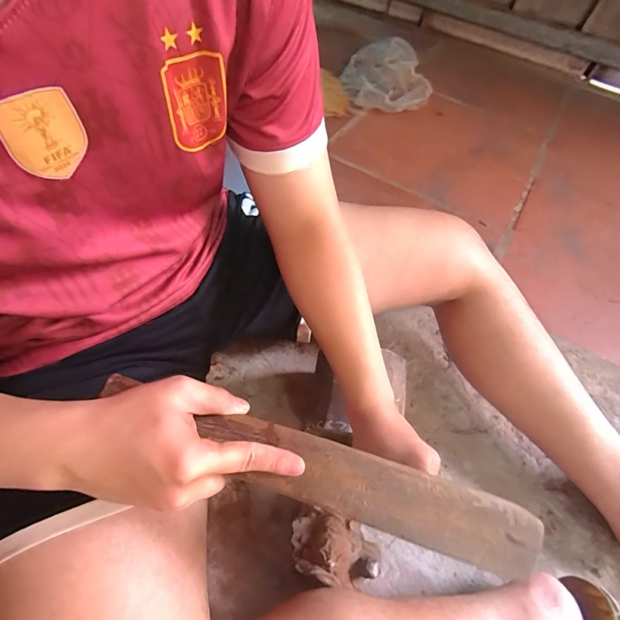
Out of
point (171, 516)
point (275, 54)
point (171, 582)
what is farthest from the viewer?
point (171, 516)

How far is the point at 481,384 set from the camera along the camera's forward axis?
0.526 meters

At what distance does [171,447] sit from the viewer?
0.739 feet

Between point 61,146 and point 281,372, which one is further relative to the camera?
point 281,372

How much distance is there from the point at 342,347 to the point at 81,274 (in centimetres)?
25.7

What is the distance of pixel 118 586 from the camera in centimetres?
27.8

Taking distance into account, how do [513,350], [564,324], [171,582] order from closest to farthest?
[171,582], [513,350], [564,324]

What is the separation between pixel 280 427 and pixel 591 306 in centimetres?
75.8

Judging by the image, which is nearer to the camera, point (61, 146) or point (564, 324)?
point (61, 146)

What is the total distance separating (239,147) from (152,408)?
0.775ft

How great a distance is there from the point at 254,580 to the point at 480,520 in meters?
0.309

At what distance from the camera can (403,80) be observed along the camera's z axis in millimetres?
1004

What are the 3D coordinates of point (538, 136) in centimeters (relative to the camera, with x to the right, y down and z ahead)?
(66.5, -50.6, 104.3)

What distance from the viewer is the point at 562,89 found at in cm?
121.9

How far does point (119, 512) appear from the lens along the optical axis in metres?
0.305

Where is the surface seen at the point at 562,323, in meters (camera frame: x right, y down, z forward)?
(0.495, 0.026, 0.703)

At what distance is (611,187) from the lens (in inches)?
37.93

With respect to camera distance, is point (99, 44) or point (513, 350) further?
point (513, 350)

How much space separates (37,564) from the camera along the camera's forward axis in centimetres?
27.7

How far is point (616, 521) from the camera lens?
1.435 feet

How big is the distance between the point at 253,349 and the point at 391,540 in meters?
0.344

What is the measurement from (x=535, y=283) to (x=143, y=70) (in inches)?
32.47

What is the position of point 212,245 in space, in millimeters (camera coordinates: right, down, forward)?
(-113, -74, 416)
